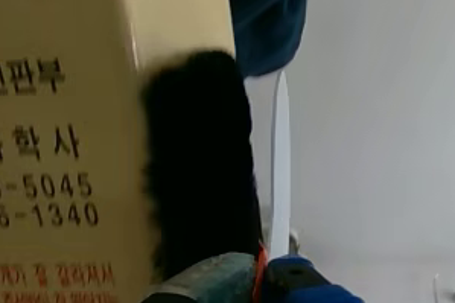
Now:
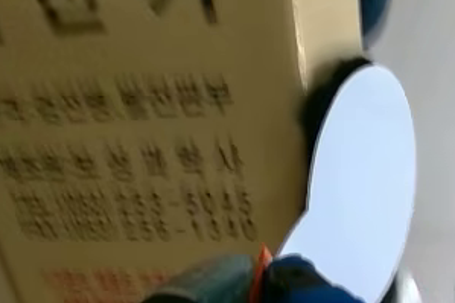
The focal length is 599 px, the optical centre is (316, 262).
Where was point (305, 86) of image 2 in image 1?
[140, 61]
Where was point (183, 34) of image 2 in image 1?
[9, 6]
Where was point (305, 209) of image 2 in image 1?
moved
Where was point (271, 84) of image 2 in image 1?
[103, 60]
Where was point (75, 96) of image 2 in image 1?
out of view
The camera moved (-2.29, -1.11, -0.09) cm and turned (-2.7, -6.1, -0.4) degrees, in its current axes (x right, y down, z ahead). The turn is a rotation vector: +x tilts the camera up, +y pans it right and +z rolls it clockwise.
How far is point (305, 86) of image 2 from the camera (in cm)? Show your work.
Same point in image 1: (140, 61)
Lens distortion: small
Corrected for the turn = (140, 61) rotated by (2.7, 6.1, 0.4) degrees = (207, 34)
Disparity in x = 207 - 305 = -98 px
Pixels from centre = 207 - 316 = -109 px
Depth = (focal length × move right - pixels from centre × move ahead) / disparity = (599 × (-2.29) - (-109) × (-0.09)) / (-98) = (-1371.71 - 9.81) / (-98) = -1381.52 / (-98) = 14.1 cm
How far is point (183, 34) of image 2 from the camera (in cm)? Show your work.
Same point in image 1: (9, 6)
Lens distortion: too large to triangulate
Depth ≈ 13.3 cm
